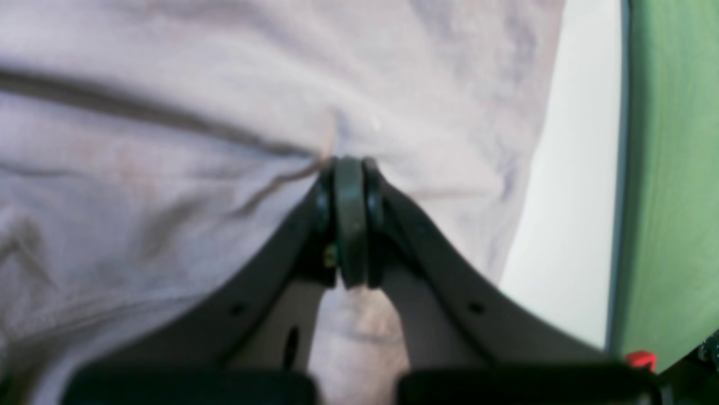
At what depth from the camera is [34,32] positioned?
3.68 inches

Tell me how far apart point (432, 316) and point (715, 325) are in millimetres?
320

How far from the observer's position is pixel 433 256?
0.243 feet

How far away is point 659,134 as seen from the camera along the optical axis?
18.8 centimetres

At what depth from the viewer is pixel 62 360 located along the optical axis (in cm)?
10.3

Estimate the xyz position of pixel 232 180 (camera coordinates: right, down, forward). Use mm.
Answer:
(-47, -8, 115)

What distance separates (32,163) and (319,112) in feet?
0.312

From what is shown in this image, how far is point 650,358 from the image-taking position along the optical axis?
200 millimetres

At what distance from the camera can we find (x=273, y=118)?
0.387 ft

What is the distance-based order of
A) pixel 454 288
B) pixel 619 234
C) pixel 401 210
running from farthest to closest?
1. pixel 619 234
2. pixel 401 210
3. pixel 454 288

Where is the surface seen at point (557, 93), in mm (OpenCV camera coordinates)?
(104, -58, 162)

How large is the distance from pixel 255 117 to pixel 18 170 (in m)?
0.075

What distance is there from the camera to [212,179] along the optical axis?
0.113m

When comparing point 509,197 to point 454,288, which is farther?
point 509,197

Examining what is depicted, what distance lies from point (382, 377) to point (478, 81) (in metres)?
0.145

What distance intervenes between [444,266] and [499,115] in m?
0.111

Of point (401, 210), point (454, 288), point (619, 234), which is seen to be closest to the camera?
point (454, 288)

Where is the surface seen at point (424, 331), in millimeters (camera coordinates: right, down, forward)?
(16, 31, 74)

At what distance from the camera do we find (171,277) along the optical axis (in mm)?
111

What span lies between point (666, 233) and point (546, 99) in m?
0.135

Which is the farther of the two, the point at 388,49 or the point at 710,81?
the point at 710,81

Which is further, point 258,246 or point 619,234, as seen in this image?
point 619,234

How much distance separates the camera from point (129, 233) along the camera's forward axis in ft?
0.349
